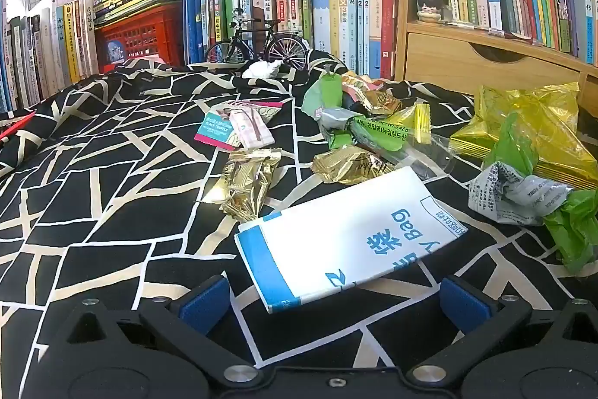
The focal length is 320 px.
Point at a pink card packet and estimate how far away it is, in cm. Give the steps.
Location: (248, 126)
Opposite edges: (236, 134), (263, 121)
Apparent span = √((263 − 236)² + (134 − 121)²) = 30 px
True span ≈ 2.6 cm
Distance from the camera = focal length × true span ÷ apparent span = 320 × 2.6 ÷ 30 = 27.7 cm
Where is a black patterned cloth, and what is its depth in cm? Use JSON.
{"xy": [102, 206], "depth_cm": 20.2}
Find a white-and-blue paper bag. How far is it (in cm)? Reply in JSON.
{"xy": [348, 232], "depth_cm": 18.0}
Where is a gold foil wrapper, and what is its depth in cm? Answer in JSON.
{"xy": [248, 185], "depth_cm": 18.4}
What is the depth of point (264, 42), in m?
0.454
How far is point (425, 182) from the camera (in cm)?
22.4
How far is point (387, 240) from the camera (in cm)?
17.7
